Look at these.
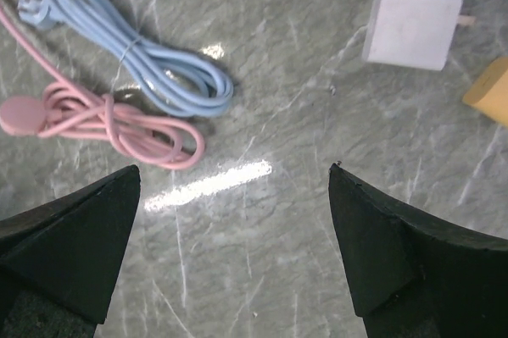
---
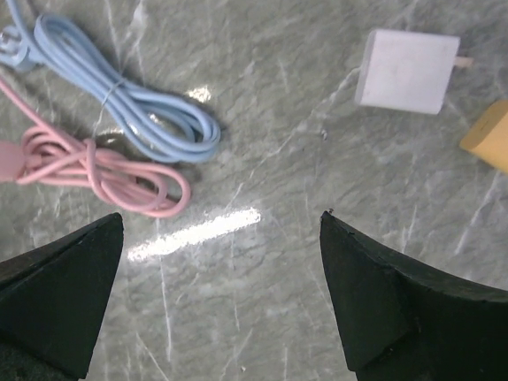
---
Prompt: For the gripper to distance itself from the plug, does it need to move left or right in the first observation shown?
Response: right

